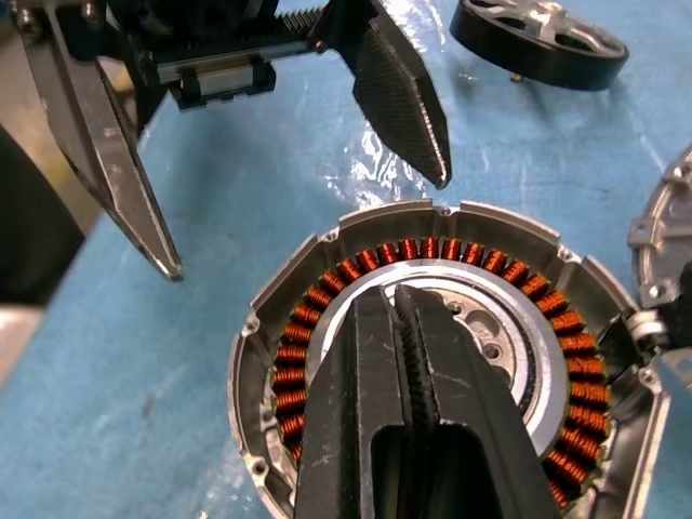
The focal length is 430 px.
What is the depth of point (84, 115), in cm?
10.0
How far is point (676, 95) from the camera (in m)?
0.213
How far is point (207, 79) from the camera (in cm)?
14.1
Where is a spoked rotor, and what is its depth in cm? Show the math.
Pixel: (536, 39)
Opposite edges: (453, 18), (623, 62)
Apparent size = sqrt((623 - 453)**2 + (62 - 18)**2) = 176 px
Physical size ~ 8.2 cm
Distance from the camera = focal length * physical size / apparent size = 430 * 8.2 / 176 = 20.0 cm
